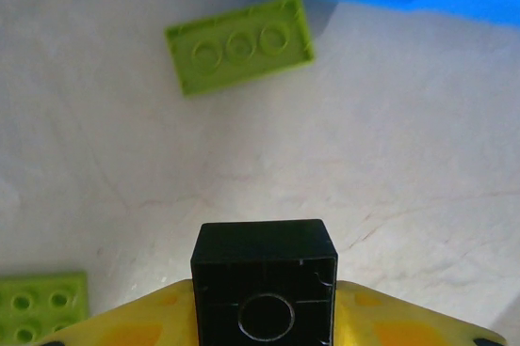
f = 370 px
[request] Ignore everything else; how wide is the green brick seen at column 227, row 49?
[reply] 3.1 cm
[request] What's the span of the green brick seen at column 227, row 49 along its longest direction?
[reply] 6.3 cm
